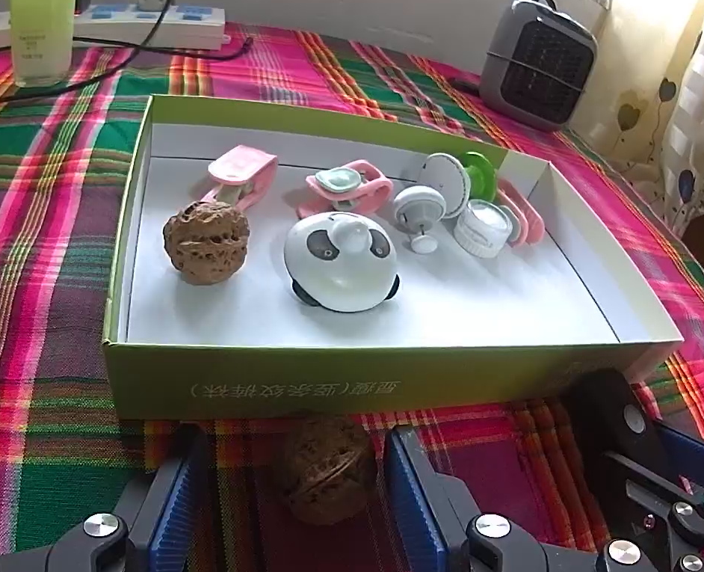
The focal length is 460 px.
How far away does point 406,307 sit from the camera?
0.187 metres

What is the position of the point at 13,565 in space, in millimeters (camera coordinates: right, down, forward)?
(-60, 51, 55)

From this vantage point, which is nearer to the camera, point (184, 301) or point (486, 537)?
point (486, 537)

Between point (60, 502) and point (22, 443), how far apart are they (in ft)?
0.073

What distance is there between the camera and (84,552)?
60 millimetres

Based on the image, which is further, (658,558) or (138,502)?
(658,558)

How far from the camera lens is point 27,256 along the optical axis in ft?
0.475

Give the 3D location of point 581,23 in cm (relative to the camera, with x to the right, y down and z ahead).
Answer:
(40.6, -45.1, 62.6)

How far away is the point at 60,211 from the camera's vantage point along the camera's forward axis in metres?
0.169

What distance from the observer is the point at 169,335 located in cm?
14.1

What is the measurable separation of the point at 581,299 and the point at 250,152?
19.1cm

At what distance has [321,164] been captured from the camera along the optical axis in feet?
0.786

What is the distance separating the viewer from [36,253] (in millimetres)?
148

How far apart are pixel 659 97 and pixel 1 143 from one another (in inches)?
34.75

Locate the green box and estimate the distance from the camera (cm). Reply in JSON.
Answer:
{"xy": [371, 388], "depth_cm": 13.1}

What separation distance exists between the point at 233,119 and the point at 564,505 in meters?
0.220

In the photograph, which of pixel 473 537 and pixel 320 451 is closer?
pixel 473 537

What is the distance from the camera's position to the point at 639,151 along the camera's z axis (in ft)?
2.260
